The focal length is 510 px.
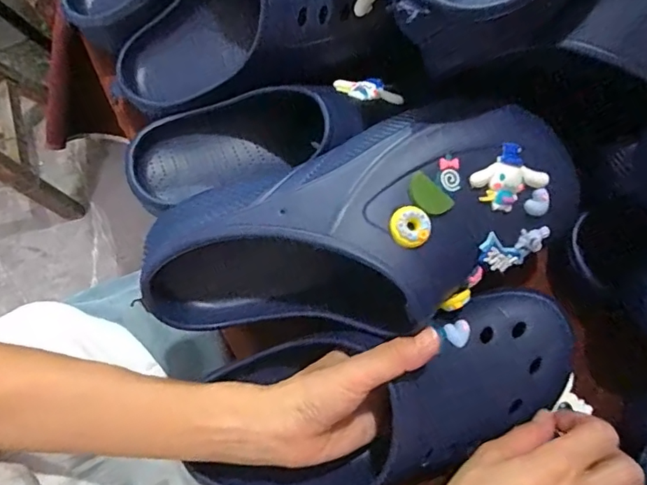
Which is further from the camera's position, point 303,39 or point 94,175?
point 94,175

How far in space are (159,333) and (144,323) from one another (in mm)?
18

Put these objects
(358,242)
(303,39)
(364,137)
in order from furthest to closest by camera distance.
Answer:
(303,39), (364,137), (358,242)

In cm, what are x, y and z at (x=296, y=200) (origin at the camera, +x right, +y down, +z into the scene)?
(-1.6, -2.6, 31.7)

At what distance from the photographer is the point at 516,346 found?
36.7 centimetres

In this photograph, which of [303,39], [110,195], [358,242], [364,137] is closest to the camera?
[358,242]

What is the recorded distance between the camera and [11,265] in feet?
3.593

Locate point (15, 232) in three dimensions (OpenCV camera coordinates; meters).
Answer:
(-0.665, -0.022, 1.106)

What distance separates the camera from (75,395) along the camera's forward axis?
31.8 centimetres

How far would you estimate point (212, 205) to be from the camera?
0.329m

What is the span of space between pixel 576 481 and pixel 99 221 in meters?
1.038

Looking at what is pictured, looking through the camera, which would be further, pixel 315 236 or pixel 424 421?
pixel 424 421

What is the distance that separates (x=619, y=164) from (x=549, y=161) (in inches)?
3.30

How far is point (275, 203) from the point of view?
31.7cm

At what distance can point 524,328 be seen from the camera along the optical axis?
365 mm

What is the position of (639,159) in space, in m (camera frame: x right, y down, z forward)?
(0.232, -0.061, 0.375)

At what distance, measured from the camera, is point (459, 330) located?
1.162 feet

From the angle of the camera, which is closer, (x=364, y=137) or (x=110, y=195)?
(x=364, y=137)

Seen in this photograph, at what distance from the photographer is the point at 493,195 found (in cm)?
33.1

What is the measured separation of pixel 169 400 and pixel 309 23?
0.944 feet

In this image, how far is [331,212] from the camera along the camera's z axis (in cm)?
30.7

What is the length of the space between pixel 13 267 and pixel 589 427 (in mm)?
1139

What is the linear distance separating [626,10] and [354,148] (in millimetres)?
186
